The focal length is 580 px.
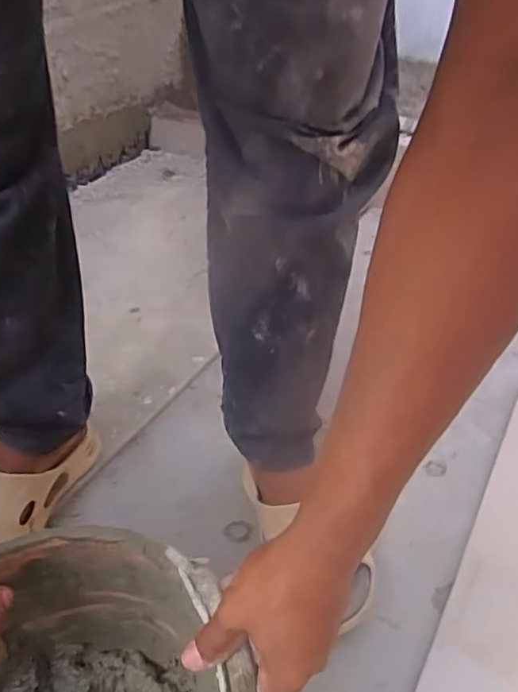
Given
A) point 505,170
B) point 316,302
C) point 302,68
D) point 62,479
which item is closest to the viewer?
point 505,170

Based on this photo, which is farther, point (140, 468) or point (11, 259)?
point (140, 468)

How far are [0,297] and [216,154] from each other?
0.777 ft

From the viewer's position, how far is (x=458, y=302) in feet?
0.890

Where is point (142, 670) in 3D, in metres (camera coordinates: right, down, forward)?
(-0.099, 0.272, 0.446)

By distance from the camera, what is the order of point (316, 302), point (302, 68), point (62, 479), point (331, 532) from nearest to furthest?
point (331, 532)
point (302, 68)
point (316, 302)
point (62, 479)

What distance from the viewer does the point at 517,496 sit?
2.126 feet

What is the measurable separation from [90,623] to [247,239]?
1.161 ft

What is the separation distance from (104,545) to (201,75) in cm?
38.6

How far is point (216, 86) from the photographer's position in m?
0.505

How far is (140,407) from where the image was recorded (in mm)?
816

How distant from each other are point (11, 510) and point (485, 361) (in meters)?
0.510

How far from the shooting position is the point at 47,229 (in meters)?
0.583

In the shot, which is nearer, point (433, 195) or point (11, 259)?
point (433, 195)

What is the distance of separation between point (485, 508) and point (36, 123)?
57.7 centimetres

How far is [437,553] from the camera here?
582mm

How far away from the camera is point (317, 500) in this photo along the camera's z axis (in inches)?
11.92

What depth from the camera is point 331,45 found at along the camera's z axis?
0.444 metres

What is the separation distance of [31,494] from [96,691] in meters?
0.241

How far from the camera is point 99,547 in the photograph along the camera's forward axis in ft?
1.385

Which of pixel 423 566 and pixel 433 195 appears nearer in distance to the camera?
pixel 433 195

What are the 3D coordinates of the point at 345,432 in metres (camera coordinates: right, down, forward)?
(0.045, 0.047, 0.300)

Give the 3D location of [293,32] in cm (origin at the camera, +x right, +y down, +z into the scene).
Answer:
(2.4, -20.1, 44.4)
